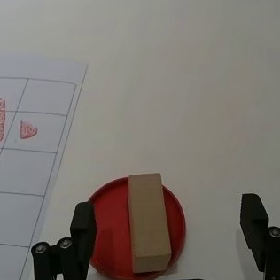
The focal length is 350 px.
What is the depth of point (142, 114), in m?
0.28
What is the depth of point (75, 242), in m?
0.15
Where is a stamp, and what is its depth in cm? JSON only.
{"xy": [145, 223], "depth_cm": 18.8}
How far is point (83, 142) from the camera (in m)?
0.26
